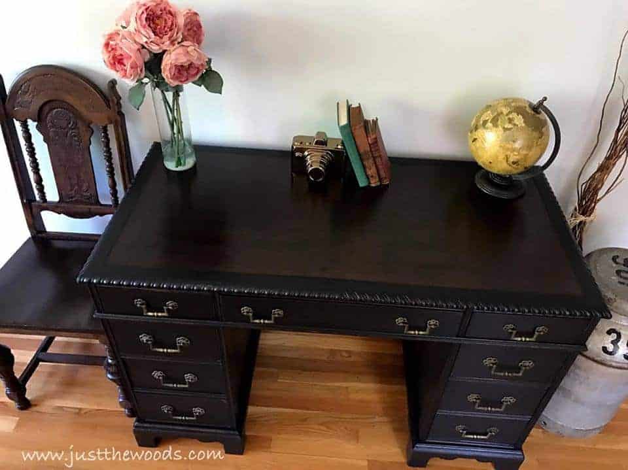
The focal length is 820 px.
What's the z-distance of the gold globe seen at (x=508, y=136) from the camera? 2194 millimetres.
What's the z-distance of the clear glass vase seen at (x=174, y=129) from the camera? 2336 millimetres.
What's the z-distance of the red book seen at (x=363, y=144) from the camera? 2265 millimetres.
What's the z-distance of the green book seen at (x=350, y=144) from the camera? 2260 millimetres.
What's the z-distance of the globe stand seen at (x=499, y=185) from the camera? 2365 millimetres.
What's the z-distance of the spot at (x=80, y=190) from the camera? 2572 millimetres.
